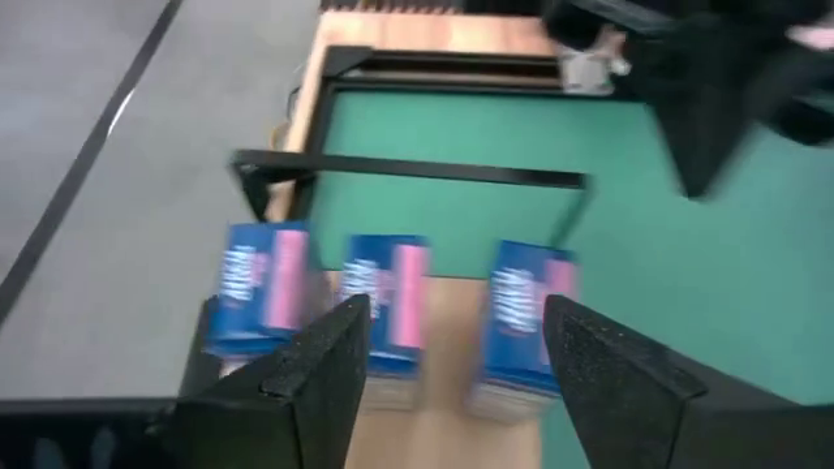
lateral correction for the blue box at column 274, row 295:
Left.
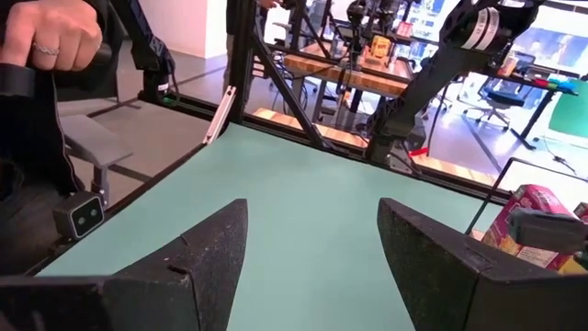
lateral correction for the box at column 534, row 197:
Right.
